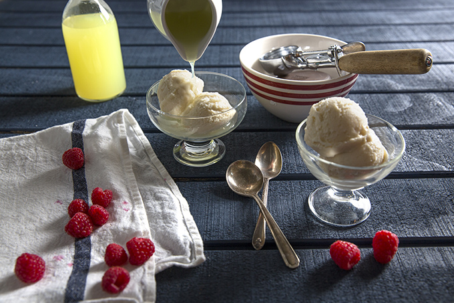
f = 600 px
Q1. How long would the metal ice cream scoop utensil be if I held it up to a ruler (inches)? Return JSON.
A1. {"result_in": 7.3}

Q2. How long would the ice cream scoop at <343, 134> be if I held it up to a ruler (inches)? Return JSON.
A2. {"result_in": 3.1}

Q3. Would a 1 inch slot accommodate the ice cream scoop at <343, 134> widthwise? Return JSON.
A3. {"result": false}

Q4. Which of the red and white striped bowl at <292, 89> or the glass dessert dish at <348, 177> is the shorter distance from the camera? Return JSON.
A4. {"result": "glass dessert dish"}

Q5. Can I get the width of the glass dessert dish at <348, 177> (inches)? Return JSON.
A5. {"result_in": 4.0}

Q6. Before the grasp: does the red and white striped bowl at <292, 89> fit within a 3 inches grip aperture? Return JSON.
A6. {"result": false}

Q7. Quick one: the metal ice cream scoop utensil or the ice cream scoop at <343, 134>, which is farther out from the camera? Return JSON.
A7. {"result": "metal ice cream scoop utensil"}

